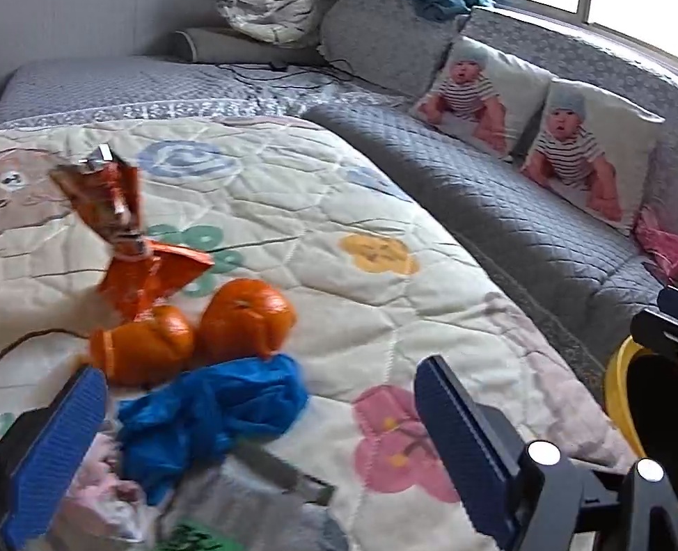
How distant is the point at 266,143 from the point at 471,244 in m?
0.526

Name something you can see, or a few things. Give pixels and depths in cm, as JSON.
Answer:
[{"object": "blue glove", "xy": [212, 414], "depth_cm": 18.6}]

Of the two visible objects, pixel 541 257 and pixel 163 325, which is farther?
pixel 541 257

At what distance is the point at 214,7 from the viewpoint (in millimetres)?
1763

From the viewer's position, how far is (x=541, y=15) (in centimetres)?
156.1

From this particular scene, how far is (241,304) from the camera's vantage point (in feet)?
0.821

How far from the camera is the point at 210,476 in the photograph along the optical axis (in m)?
0.177

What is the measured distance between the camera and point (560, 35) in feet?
3.955

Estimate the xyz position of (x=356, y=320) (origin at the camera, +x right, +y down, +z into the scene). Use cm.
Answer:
(1.2, 3.2, 30.4)

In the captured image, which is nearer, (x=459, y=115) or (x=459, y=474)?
(x=459, y=474)

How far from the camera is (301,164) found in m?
0.492

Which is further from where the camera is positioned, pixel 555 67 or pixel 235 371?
pixel 555 67

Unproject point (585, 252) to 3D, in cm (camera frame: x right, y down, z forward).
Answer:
(52.0, -3.9, 79.0)

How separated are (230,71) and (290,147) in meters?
1.245

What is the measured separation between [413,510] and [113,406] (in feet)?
0.553

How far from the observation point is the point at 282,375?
223 mm

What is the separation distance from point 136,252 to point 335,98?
1.277 metres

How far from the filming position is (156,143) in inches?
19.25
